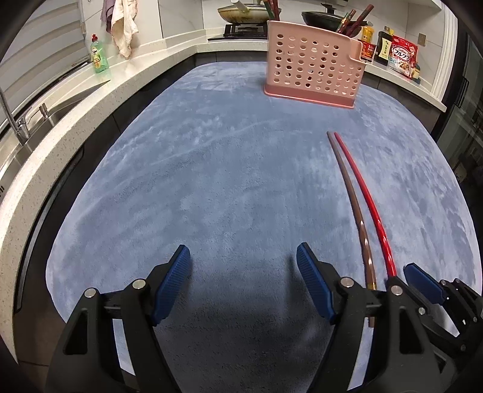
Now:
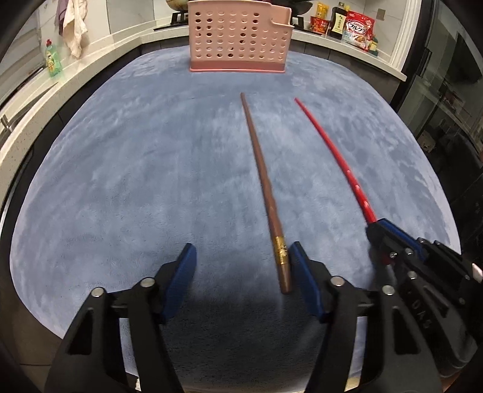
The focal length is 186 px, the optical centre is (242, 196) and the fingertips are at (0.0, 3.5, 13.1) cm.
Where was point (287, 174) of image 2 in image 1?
[376, 225]
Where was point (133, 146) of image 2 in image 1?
[230, 177]
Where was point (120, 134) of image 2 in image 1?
[209, 158]
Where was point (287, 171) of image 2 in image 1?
[376, 222]
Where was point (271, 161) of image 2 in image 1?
[364, 211]
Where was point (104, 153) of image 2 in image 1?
[193, 178]
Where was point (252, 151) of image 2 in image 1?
[348, 199]
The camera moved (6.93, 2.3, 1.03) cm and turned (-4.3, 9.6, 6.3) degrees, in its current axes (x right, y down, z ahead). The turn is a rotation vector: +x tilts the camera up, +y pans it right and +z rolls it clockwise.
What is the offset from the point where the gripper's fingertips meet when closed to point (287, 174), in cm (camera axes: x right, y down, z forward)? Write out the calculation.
In image 1: (376, 225)
Lens distortion: too large to triangulate
Estimated depth ~ 16.1 cm
Right of the camera ~ 4.1 cm
Down from the camera ~ -1.9 cm
From the fingertips = (right, down, depth) - fingertips = (4.1, -1.9, 16.1) - (0.0, 3.5, 13.1) = (4.1, -5.4, 3.0) cm
Between the fingers? no
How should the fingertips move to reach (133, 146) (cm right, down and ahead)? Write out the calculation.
In image 1: (230, 177)
Lens distortion: too large to triangulate
Estimated depth ~ 16.7 cm
Right of the camera ~ -11.4 cm
Down from the camera ~ -5.2 cm
From the fingertips = (right, down, depth) - fingertips = (-11.4, -5.2, 16.7) - (0.0, 3.5, 13.1) = (-11.4, -8.7, 3.6) cm
Between the fingers? no
